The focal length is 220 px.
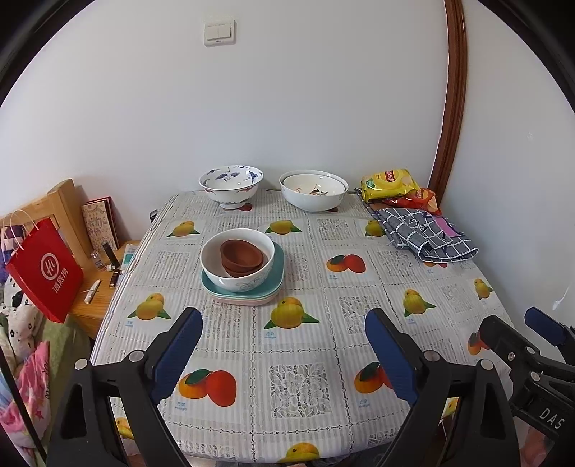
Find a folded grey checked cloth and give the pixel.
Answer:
[423,230]

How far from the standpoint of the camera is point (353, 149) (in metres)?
0.657

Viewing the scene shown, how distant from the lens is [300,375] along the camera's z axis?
0.886 ft

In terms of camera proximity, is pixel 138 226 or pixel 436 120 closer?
pixel 436 120

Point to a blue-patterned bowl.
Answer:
(230, 186)

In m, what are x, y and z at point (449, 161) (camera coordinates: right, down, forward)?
(0.636, -0.339, 0.620)

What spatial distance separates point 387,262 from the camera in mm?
455

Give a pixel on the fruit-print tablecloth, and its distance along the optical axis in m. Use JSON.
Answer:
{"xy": [298, 380], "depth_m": 0.264}

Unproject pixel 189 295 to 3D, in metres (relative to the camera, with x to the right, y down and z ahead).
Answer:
(-0.169, 0.081, 0.367)

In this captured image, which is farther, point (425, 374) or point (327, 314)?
point (327, 314)

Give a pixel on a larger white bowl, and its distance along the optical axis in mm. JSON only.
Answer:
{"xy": [313, 197], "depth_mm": 537}

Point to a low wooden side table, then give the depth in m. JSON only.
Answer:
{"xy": [96, 305], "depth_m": 0.500}

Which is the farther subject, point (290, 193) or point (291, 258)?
point (290, 193)

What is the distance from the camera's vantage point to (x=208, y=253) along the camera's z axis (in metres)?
0.359

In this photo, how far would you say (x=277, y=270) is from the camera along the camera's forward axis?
0.371 meters

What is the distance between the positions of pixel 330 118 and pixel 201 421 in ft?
2.564

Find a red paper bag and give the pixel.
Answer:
[44,269]

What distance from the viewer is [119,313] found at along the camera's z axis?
0.315 m

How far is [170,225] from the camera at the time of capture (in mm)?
531

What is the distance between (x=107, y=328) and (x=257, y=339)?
280 mm

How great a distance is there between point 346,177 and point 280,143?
0.254 metres

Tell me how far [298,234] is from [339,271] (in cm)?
14.3

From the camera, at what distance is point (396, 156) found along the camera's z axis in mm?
673
